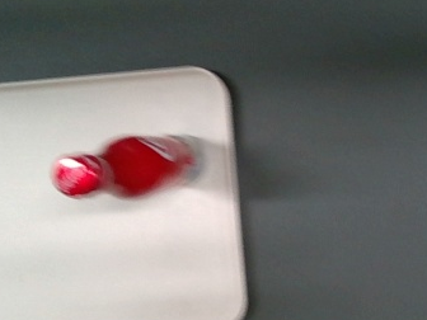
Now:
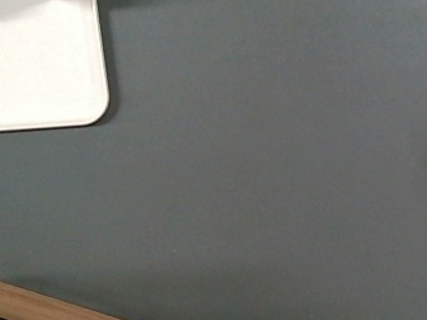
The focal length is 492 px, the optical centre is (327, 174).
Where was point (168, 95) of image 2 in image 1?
[314, 297]
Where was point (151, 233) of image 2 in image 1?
out of view
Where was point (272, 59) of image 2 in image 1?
out of view
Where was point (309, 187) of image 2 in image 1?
out of view
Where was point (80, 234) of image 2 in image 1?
out of view
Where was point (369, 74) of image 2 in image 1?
out of view
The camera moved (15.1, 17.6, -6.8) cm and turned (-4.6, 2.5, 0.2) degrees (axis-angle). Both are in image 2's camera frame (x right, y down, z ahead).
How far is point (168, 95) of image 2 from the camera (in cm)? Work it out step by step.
Same point in image 1: (314, 297)
Lens distortion: small
Without the rotation = (314, 297) rotated by (4.6, -2.5, -0.2) degrees = (293, 256)
Shift in y = 256 - 95 = 161 px
Pixels from centre = 256 - 174 = 82 px
Depth = (focal length * move down - pixels from centre * move ahead) / shift = (492 * 17.6 - 82 * (-6.8)) / 161 = (8659.2 - (-557.6)) / 161 = 9216.8 / 161 = 57.2 cm
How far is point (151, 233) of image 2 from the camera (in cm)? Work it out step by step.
Same point in image 1: out of view, so can't triangulate
Depth: about 59.4 cm
